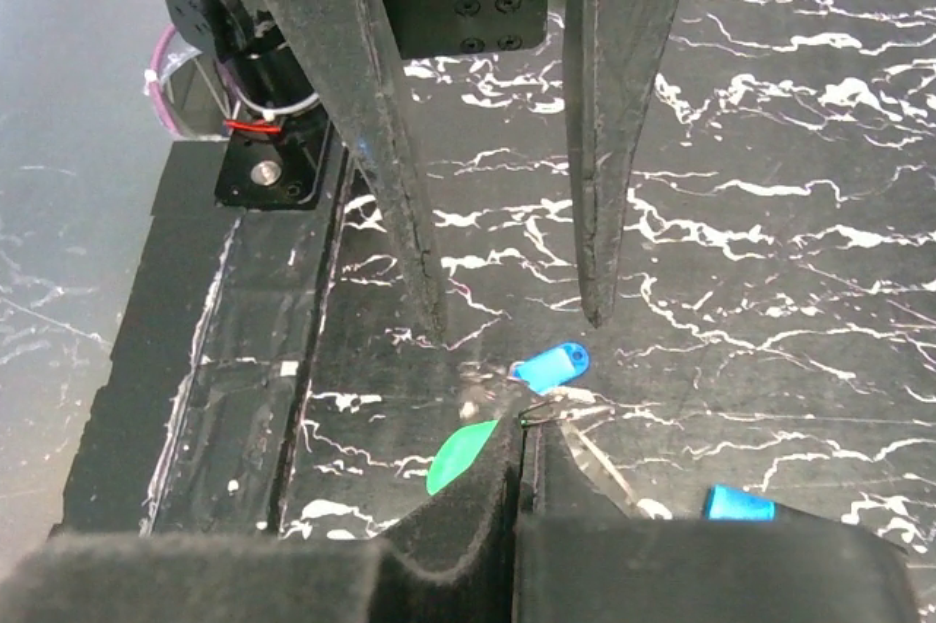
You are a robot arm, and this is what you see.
Input: If you stood where the camera is, facing the same way, which way, right or left, would you turn your head to look straight at the blue cap @ (733, 504)?
Output: right
Input: The blue cap @ (733, 504) would fall on which page of a book spread, left or right, if the image is printed as-is?
Output: right
